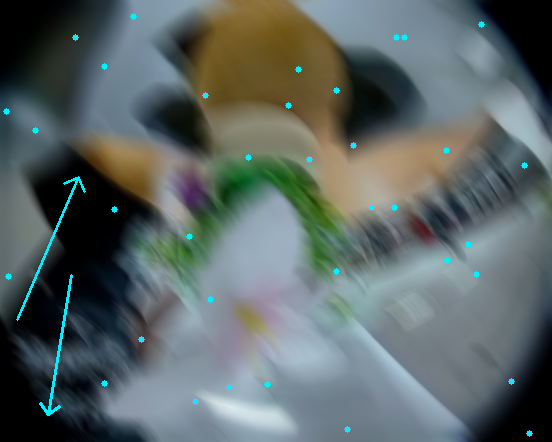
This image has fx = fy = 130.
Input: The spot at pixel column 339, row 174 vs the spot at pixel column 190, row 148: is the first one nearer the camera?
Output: no
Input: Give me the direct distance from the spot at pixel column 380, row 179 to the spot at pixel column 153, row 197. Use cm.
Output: 47.1 centimetres
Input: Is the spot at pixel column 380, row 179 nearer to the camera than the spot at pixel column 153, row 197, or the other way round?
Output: the spot at pixel column 153, row 197
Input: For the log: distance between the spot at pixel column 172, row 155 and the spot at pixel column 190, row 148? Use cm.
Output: 9.8 centimetres
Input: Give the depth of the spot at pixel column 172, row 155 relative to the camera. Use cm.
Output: 13.9 centimetres
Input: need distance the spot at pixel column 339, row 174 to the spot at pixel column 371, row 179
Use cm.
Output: 9.0 centimetres
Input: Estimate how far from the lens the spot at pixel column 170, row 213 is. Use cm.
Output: 25.8 centimetres
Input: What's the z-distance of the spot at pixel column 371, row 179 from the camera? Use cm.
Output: 22.9 centimetres
